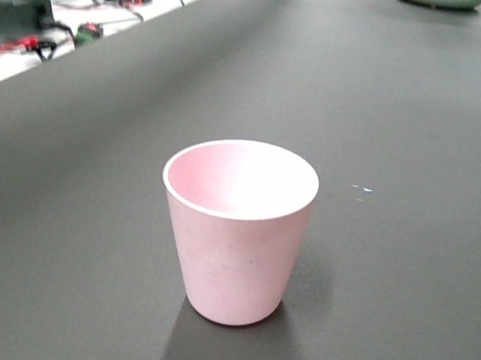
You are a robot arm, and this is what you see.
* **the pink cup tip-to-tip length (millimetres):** 100
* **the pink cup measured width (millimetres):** 66
